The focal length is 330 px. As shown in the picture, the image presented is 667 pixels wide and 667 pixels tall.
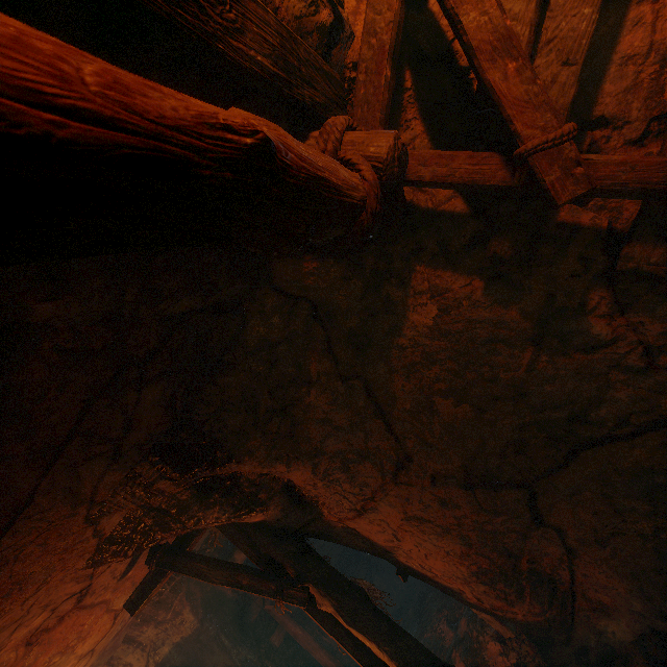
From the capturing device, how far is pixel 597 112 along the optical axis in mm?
2039

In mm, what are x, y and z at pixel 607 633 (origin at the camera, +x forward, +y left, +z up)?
(3295, -2703, -2960)

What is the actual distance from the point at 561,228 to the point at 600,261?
0.31 metres

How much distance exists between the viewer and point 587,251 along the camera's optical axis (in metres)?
2.14

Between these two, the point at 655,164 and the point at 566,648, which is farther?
the point at 566,648

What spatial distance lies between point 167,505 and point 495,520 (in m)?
3.21

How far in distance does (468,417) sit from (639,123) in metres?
2.24

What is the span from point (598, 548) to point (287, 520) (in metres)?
3.01

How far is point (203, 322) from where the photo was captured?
2.46m

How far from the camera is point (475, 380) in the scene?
2711mm

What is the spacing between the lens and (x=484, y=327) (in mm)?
2529

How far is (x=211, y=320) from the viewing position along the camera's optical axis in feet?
8.28

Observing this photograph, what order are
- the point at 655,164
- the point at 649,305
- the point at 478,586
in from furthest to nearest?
the point at 478,586 > the point at 649,305 > the point at 655,164

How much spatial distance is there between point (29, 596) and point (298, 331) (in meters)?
2.96

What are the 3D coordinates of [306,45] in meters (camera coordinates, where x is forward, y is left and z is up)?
(1.75, 0.14, 1.51)

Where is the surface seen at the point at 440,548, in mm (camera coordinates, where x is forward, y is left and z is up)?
(3209, -1028, -2071)

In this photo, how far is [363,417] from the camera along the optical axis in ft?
10.6

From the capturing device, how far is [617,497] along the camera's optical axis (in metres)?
2.65

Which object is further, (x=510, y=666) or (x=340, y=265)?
(x=510, y=666)

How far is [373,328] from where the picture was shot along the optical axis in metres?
2.82

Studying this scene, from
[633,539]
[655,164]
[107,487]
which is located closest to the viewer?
[655,164]

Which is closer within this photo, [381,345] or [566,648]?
[381,345]

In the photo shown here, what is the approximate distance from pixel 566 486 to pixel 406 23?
3679 mm
